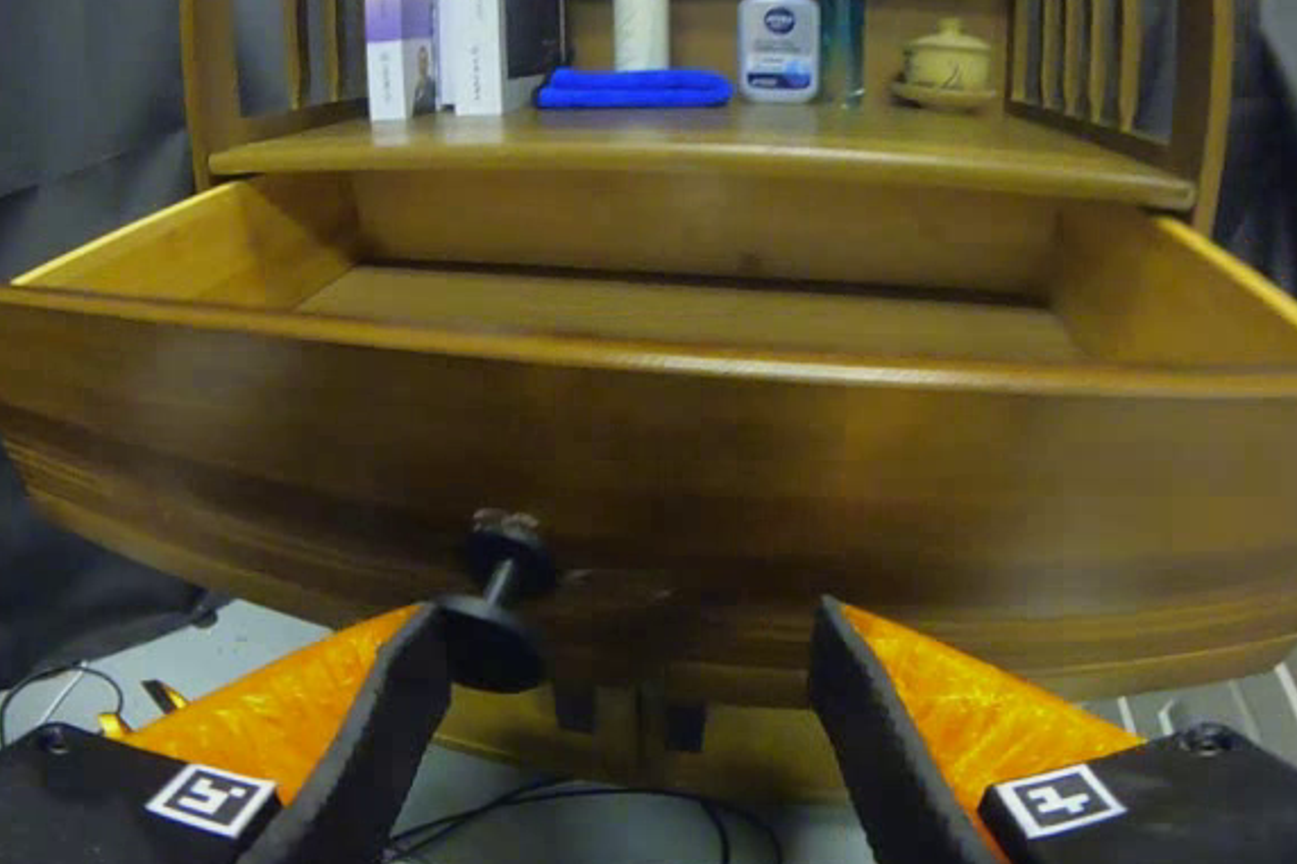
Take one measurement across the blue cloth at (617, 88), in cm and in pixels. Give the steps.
Physical span: about 13.9 cm
Edges: (538, 88), (733, 88)
Span in pixels = 733 - 538 = 195 px
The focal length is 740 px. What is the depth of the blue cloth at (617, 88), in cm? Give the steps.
Depth = focal length * physical span / span in pixels = 740 * 13.9 / 195 = 52.7 cm
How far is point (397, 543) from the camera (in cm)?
17.5
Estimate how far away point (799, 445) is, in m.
0.138
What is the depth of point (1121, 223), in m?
0.325
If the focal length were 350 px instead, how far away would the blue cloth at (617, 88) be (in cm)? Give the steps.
Depth = focal length * physical span / span in pixels = 350 * 13.9 / 195 = 24.9 cm
